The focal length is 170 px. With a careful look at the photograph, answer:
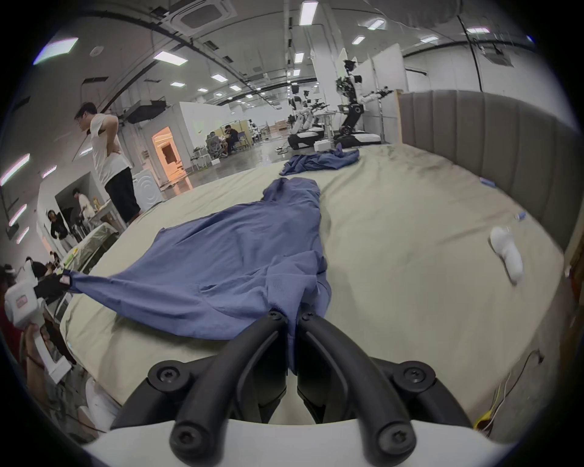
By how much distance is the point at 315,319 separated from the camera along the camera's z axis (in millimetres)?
84

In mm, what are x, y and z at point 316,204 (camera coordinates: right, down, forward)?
(55, -68, 386)

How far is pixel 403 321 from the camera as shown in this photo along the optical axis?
0.533 feet

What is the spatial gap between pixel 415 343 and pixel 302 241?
229 millimetres

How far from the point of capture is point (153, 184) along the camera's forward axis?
2.275 meters

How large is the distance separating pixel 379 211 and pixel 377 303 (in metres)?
0.228

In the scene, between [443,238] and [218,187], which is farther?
[218,187]

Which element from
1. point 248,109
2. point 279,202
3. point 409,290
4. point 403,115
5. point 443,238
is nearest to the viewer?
point 409,290

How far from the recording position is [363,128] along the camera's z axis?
3377mm

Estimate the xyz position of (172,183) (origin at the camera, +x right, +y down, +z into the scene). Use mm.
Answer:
(-4392, -1858, 5205)

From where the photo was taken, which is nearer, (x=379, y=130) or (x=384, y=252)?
(x=384, y=252)

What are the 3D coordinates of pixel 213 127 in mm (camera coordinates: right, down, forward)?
(-3335, -4507, 5937)

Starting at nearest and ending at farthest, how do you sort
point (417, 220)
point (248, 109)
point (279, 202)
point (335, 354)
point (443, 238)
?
1. point (335, 354)
2. point (443, 238)
3. point (417, 220)
4. point (279, 202)
5. point (248, 109)

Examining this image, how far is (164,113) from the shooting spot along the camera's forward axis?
4520 millimetres

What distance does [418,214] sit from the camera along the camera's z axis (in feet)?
1.024

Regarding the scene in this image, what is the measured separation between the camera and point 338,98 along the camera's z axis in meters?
4.299

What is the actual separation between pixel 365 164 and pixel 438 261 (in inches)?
21.10

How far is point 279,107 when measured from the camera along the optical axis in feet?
18.934

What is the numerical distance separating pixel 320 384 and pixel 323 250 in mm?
244

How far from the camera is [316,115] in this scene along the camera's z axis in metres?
3.026

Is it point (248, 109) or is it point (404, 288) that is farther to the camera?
point (248, 109)

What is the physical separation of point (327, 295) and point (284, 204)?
239 mm

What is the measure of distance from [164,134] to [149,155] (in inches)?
44.64
